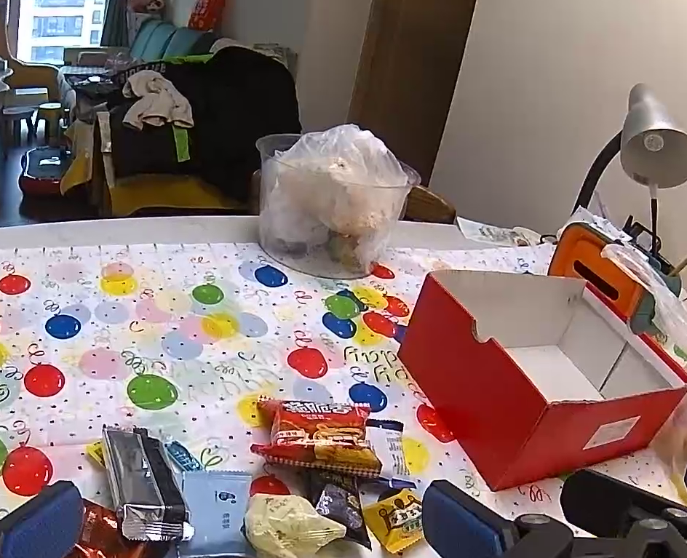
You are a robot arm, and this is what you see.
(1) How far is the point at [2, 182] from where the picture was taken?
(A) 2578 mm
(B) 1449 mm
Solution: (A) 2578 mm
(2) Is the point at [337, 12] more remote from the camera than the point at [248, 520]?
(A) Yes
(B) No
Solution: (A) Yes
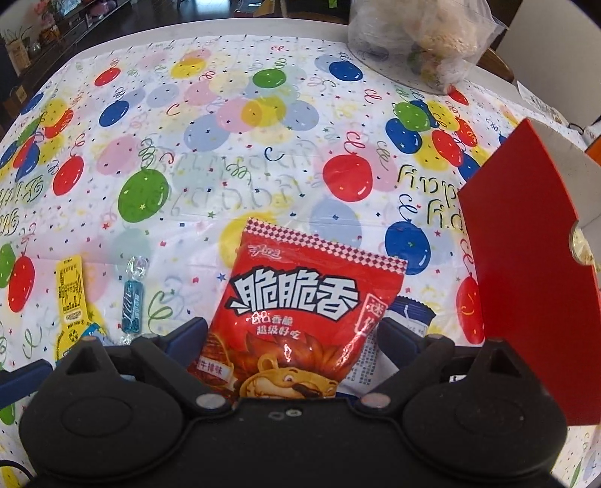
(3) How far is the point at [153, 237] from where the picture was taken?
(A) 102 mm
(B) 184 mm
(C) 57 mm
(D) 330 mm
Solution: (B) 184 mm
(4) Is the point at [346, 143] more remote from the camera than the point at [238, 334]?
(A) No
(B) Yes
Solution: (B) Yes
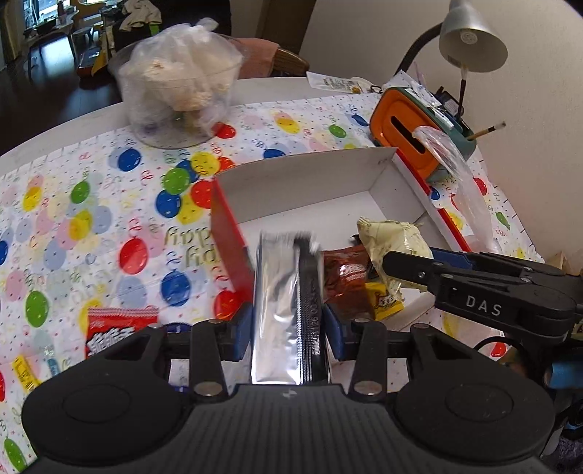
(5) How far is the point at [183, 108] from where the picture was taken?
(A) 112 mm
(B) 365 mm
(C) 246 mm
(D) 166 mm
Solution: (B) 365 mm
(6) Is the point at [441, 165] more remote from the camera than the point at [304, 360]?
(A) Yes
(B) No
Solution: (A) Yes
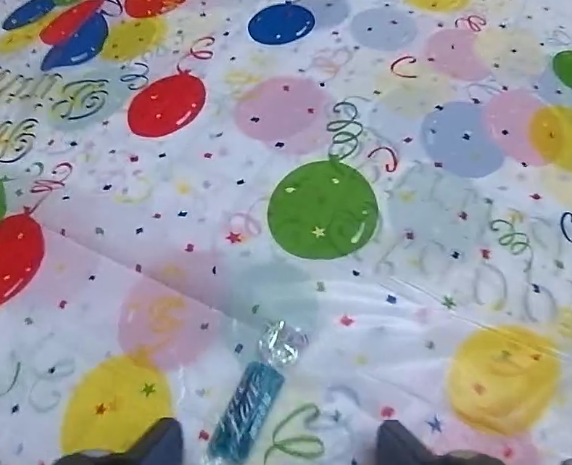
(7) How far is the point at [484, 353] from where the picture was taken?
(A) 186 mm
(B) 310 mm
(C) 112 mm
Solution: (A) 186 mm
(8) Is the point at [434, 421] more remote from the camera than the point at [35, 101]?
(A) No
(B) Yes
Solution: (A) No
